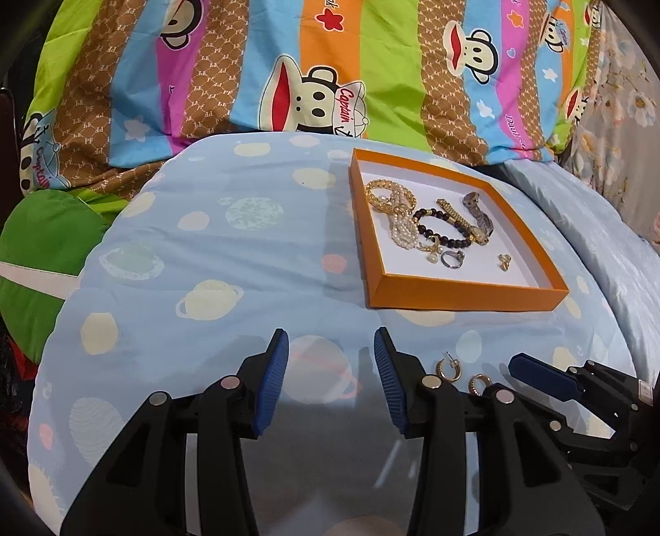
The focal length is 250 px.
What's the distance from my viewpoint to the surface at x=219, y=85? 14.7 in
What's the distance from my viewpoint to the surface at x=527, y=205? 14.6 in
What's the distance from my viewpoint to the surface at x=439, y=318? 6.5 in
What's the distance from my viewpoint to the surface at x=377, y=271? 6.0 in
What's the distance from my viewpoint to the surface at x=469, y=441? 4.2 in
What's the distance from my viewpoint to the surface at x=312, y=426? 4.3 in
